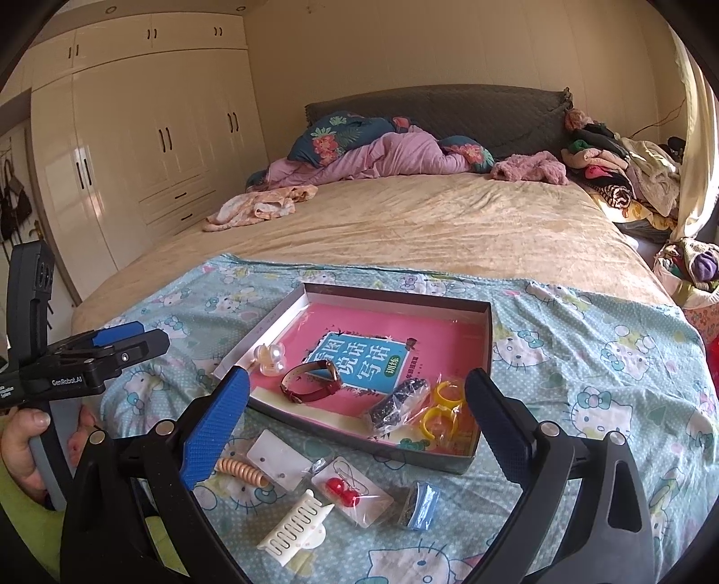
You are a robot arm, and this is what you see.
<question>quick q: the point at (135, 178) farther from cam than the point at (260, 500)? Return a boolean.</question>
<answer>true</answer>
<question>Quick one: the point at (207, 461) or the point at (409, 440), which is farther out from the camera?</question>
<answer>the point at (409, 440)</answer>
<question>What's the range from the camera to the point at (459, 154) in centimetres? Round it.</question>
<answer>approximately 129 centimetres</answer>
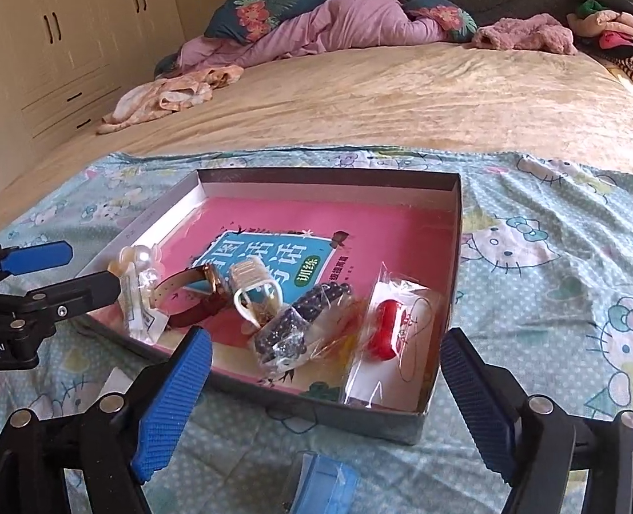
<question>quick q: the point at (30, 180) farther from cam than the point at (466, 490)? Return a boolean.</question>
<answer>true</answer>
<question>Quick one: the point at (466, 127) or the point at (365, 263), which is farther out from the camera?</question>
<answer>the point at (466, 127)</answer>
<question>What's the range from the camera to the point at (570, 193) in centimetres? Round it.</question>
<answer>approximately 29 centimetres</answer>
